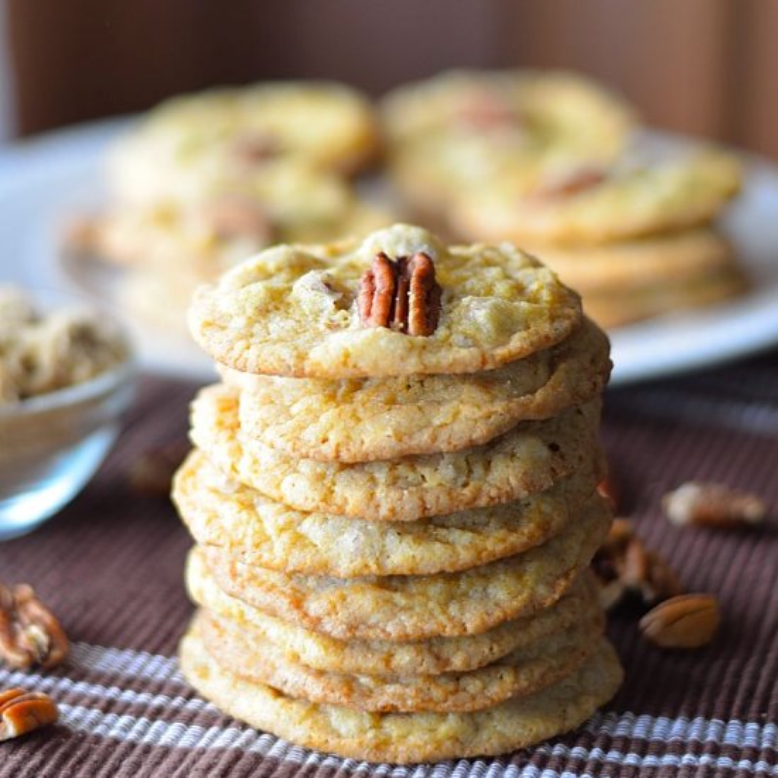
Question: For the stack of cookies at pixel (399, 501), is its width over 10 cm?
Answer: No.

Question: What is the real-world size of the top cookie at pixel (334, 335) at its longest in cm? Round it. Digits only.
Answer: 7

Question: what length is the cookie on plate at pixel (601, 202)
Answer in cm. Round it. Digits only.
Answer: 8

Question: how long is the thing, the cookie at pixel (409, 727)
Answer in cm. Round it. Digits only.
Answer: 7

